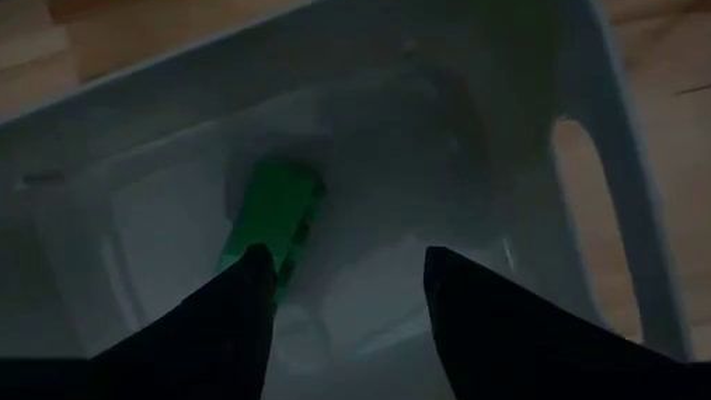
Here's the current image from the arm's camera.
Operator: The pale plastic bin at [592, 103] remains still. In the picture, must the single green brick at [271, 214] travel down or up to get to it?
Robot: up
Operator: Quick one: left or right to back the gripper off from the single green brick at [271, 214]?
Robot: right
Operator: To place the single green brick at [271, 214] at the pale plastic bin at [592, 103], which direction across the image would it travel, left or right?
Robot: right
